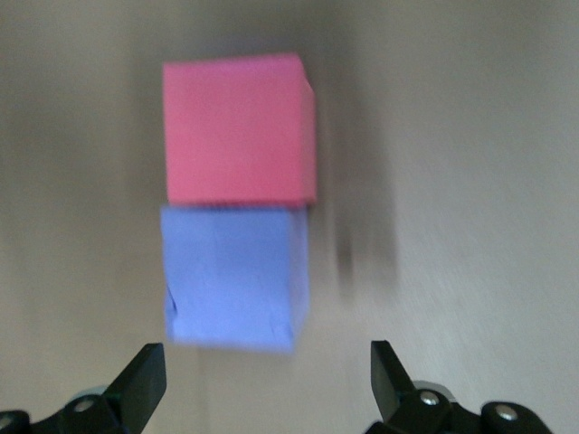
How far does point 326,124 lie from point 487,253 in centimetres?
11.1

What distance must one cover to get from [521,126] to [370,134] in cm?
7.5

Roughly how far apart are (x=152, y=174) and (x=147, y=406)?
13.4 centimetres

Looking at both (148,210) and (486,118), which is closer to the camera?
(486,118)

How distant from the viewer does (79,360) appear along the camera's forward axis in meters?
0.24

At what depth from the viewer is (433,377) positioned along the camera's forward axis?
19.8cm

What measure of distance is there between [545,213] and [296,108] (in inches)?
5.55

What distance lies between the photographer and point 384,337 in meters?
0.20

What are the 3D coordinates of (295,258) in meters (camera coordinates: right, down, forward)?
(0.002, 0.018, 0.162)

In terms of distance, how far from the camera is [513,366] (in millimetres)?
190

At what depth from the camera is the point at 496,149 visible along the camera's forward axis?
18.0 cm

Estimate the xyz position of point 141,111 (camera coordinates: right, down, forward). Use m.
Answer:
(-0.092, -0.066, 0.214)

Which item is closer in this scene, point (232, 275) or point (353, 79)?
point (232, 275)

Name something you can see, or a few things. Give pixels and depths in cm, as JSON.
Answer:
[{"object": "purple block", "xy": [236, 276], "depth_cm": 14.9}]

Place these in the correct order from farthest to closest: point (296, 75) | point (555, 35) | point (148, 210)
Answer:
point (148, 210) > point (555, 35) > point (296, 75)

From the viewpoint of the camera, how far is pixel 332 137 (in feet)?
0.64

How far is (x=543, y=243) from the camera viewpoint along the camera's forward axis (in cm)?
18.0

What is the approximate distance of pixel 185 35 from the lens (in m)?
0.20
